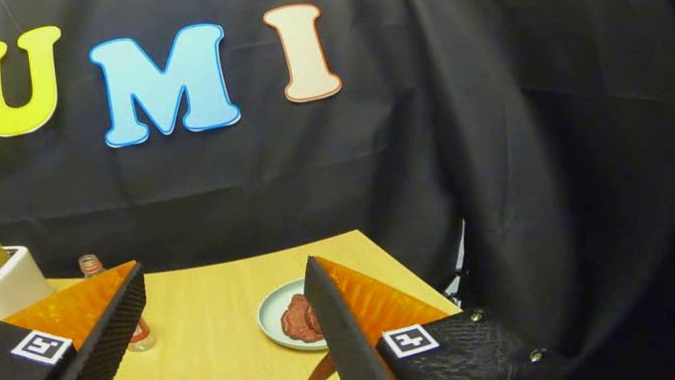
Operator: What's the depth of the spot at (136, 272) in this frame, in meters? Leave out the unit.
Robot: 0.123
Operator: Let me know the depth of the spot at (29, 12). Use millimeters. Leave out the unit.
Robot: 405
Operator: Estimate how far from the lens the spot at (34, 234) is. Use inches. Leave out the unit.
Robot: 23.5
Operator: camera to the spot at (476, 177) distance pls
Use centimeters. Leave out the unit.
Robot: 81.5
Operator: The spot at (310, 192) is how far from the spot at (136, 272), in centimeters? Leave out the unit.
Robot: 77.2
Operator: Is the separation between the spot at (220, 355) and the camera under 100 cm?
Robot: yes
